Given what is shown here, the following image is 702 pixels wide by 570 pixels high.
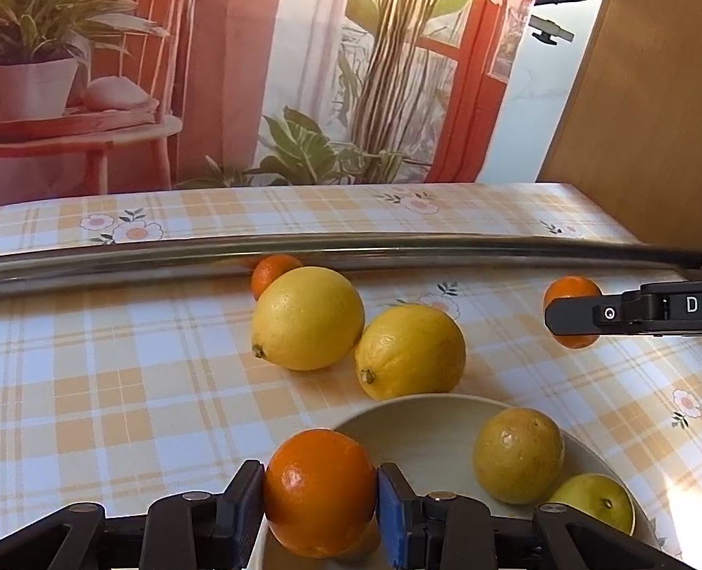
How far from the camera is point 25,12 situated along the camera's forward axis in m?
0.48

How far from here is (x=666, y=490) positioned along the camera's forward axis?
26.7 cm

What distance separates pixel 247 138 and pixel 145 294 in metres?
0.47

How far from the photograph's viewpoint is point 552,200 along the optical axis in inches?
24.44

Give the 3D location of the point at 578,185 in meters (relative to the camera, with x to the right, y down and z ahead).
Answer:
(0.339, -0.156, 0.707)

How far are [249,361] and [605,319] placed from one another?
0.622 feet

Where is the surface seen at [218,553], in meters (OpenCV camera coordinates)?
(-0.027, 0.055, 0.093)

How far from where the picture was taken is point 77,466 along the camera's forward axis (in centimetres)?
20.2

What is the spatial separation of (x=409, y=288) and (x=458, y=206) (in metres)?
0.18

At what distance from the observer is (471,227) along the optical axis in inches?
19.22

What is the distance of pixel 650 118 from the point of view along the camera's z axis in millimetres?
608

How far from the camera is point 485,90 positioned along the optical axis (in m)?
0.78

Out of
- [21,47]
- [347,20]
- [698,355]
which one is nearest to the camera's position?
[698,355]

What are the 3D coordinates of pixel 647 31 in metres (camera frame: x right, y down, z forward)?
(0.405, -0.359, 0.555)

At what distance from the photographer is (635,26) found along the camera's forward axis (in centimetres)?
56.2

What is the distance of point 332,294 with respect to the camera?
10.59 inches

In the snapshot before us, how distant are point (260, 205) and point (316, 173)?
369mm

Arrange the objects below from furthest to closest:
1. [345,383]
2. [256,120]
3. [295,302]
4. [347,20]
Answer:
1. [256,120]
2. [347,20]
3. [345,383]
4. [295,302]

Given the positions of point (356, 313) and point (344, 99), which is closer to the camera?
point (356, 313)

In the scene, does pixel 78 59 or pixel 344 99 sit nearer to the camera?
pixel 78 59

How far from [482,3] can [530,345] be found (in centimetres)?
58.0

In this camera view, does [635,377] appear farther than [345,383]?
Yes

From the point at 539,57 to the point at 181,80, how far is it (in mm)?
752
